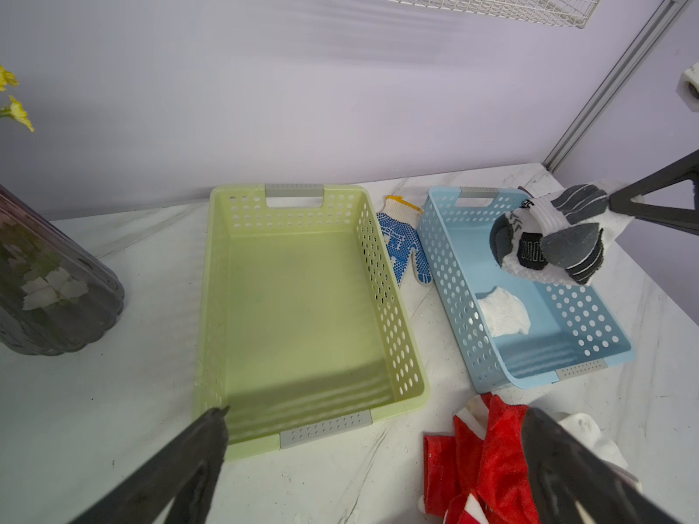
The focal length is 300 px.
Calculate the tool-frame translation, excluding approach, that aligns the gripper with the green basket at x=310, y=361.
left by 82 millimetres, down by 179 millimetres

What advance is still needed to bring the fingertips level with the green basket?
205 millimetres

